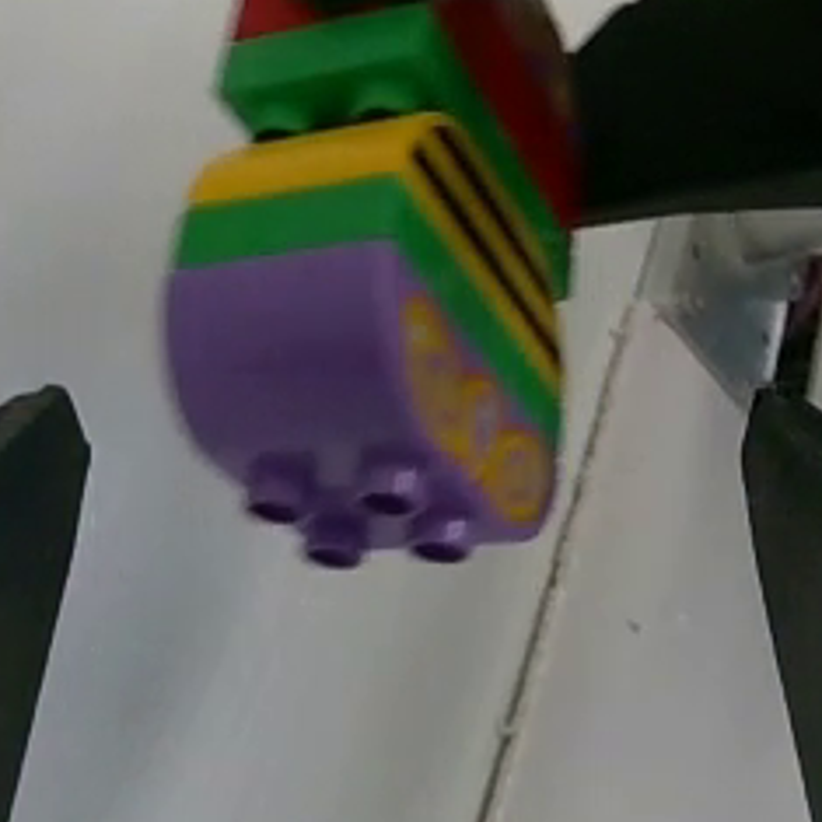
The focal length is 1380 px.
(1) Zoomed in at the top of this image and scrolling down, which of the green brick located at (x=379, y=61) or the purple brick located at (x=334, y=404) comes into view first?
Solution: the green brick
(2) In a NumPy image array indexed as img[row, col] with row 0 at the top, is the row index of the green brick located at (x=379, y=61) smaller than that of the purple brick located at (x=334, y=404)?
Solution: yes
